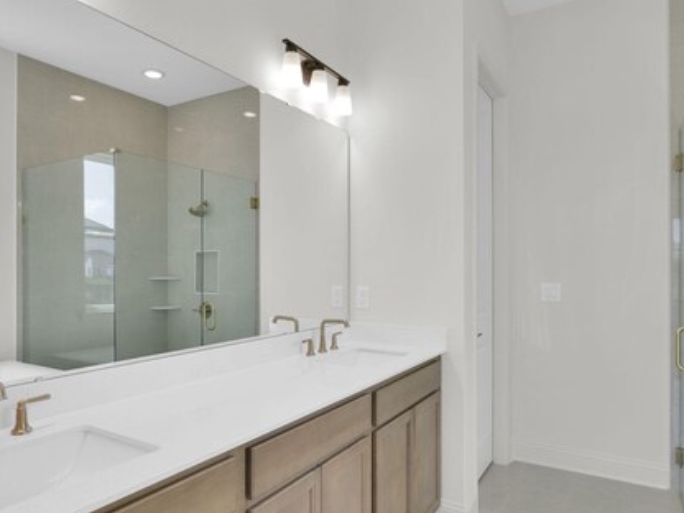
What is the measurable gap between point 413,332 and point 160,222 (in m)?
1.35

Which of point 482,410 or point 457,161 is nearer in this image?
point 457,161

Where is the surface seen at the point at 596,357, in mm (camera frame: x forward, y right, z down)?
(3017, 1557, 622)

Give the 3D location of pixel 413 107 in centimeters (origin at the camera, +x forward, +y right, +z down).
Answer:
(250, 36, -75)

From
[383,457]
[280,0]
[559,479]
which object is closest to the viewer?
[383,457]

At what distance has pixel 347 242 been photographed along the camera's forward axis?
2647 mm

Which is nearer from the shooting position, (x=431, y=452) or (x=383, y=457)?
(x=383, y=457)

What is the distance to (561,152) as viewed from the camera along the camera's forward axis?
3.13m

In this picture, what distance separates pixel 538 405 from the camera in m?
3.17

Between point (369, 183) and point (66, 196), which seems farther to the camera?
point (369, 183)

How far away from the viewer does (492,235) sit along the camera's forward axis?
3.19 metres

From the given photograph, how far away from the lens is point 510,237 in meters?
3.25

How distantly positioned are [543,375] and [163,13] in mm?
2885

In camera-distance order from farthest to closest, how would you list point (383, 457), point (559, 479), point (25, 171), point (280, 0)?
point (559, 479), point (280, 0), point (383, 457), point (25, 171)

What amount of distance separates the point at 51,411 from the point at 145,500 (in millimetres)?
530

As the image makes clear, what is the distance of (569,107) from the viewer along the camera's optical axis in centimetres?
311

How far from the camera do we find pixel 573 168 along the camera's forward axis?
3095mm

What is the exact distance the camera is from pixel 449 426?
7.89ft

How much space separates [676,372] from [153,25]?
3115mm

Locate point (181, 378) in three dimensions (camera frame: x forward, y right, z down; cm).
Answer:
(168, -55, 42)

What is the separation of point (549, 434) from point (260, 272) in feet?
7.33

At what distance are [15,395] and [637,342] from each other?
3.07m

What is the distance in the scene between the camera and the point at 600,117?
119 inches
